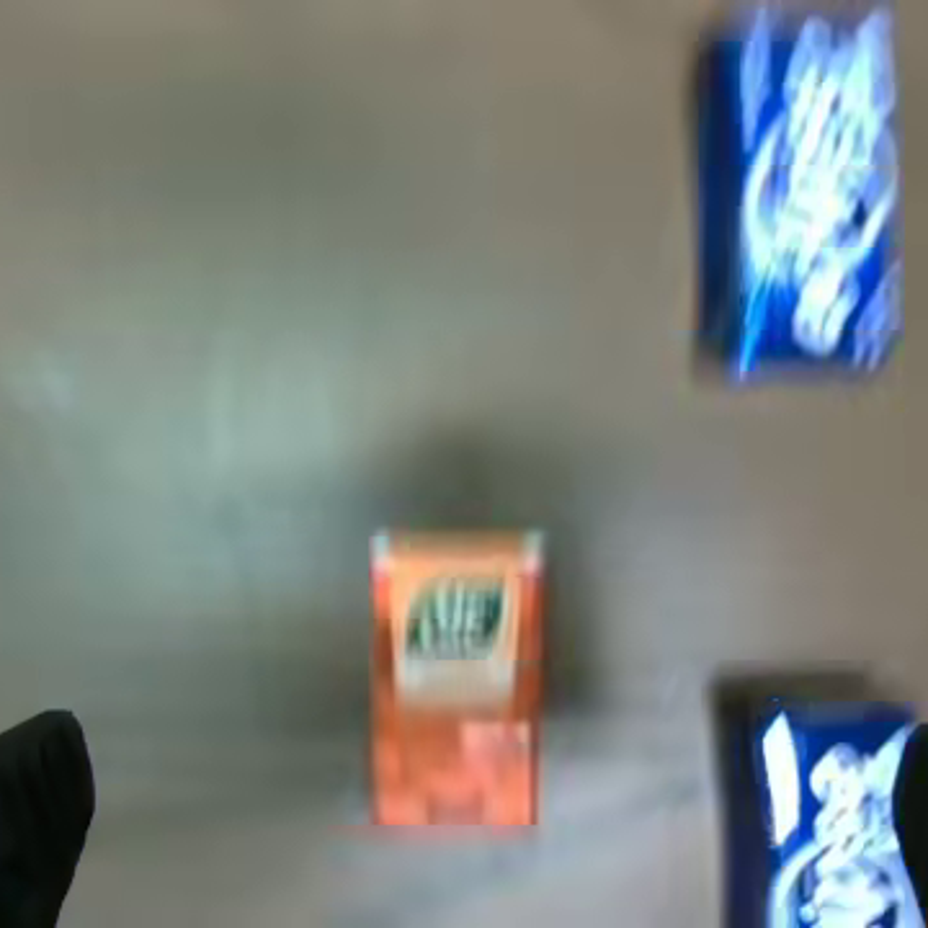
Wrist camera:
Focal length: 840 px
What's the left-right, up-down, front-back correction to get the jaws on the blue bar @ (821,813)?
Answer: 7.9 cm to the right, 9.1 cm down, 7.8 cm forward
